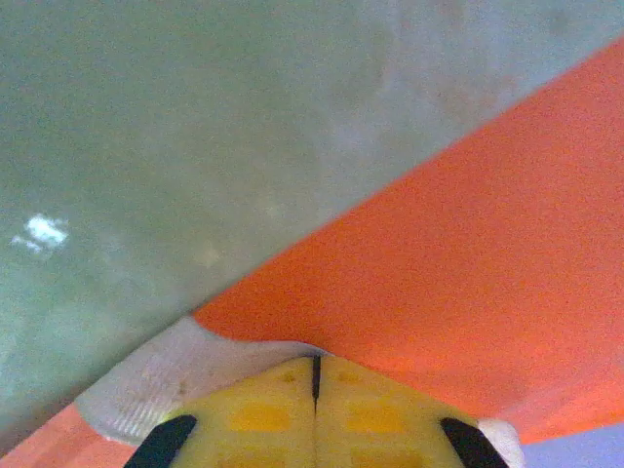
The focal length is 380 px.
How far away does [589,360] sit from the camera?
0.471 feet

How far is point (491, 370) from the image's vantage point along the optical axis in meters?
0.129

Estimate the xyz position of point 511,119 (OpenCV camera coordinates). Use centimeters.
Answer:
(3.3, -1.9, 6.3)

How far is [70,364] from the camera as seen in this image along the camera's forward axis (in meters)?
0.070

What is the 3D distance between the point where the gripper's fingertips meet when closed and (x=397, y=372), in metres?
0.031

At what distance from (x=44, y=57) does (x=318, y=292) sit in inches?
2.32

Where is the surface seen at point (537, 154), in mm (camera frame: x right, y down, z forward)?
(41, -14, 69)

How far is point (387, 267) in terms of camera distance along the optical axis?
0.080m

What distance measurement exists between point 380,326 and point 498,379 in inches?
2.77

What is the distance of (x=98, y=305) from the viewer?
6.2 cm

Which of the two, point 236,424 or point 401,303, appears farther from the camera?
point 401,303

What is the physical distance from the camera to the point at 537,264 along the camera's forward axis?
94mm

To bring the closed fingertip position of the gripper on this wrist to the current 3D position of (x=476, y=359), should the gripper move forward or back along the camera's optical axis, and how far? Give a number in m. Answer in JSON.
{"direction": "forward", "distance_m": 0.025}

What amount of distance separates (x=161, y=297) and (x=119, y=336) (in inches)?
0.49

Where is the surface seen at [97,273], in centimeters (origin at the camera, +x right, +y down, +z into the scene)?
(-3.2, 0.6, 5.6)

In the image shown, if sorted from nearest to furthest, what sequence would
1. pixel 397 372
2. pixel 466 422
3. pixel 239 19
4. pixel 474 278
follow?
pixel 239 19
pixel 466 422
pixel 474 278
pixel 397 372

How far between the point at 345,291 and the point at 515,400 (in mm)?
121

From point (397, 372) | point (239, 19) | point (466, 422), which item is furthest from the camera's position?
point (397, 372)

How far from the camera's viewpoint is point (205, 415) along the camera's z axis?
6.5cm

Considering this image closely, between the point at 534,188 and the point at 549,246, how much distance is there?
0.023 metres

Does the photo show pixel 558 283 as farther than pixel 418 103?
Yes

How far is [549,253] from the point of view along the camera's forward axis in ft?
0.302

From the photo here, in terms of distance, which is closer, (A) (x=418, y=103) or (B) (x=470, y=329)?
(A) (x=418, y=103)

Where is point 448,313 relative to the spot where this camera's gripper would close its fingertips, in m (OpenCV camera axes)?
(0.034, -0.009, 0.003)

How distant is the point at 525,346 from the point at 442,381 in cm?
2.9

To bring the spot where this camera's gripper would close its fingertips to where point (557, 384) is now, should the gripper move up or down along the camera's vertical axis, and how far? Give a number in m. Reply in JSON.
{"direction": "down", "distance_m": 0.032}

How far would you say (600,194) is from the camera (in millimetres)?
82
